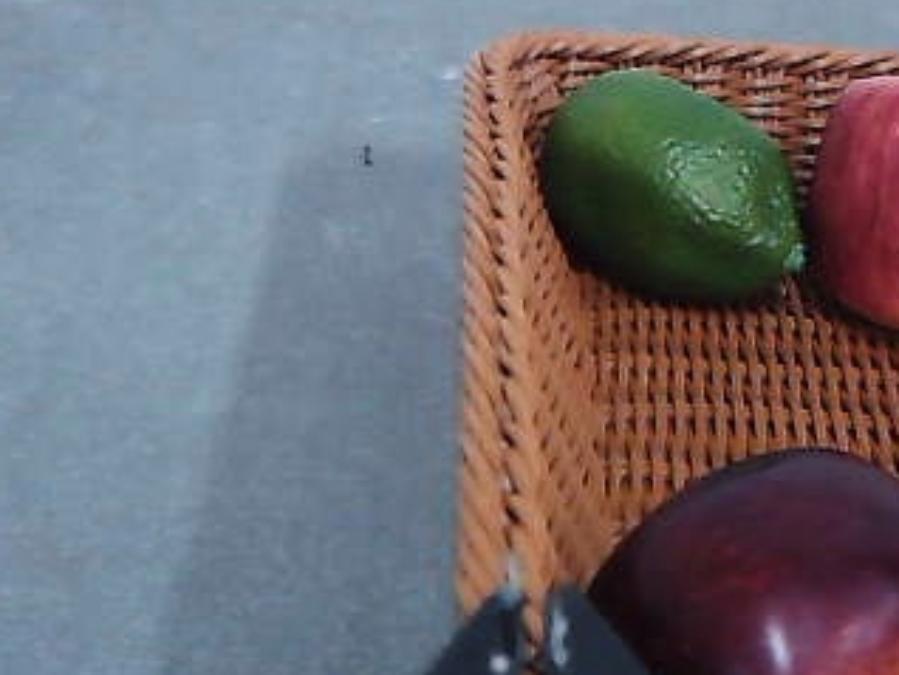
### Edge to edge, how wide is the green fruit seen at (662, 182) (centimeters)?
5.7

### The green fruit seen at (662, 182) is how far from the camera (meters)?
0.349

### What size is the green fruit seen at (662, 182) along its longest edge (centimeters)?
8.0

